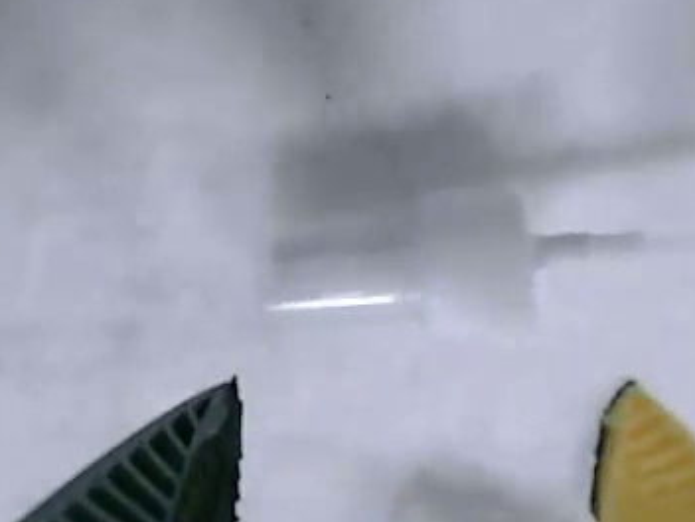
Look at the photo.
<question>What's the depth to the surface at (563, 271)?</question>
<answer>15.9 cm</answer>
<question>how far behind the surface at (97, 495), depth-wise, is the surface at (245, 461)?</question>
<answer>8.0 cm</answer>
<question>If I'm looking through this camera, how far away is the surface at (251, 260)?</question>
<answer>15.7 cm</answer>
